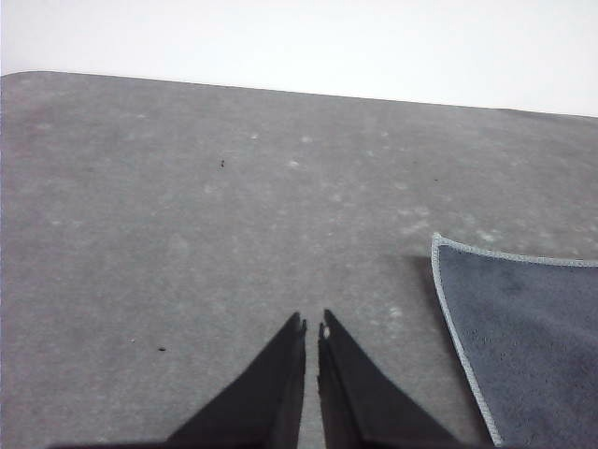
Input: From this vantage point, how far off is the spot at pixel (238, 388)?
1. 8.3 cm 2. 5.9 cm 3. 4.2 cm
Output: 1
Input: How far is the spot at pixel (273, 360) to the spot at pixel (525, 253)?
1. 18.3 cm 2. 34.5 cm
Output: 2
Input: Is the spot at pixel (282, 408) more distant from the camera than 4.2 cm?
1. No 2. Yes
Output: 2
Input: What's the range from the camera to the spot at pixel (237, 203)?
1. 39.7 cm 2. 7.3 cm 3. 22.6 cm 4. 12.9 cm
Output: 1
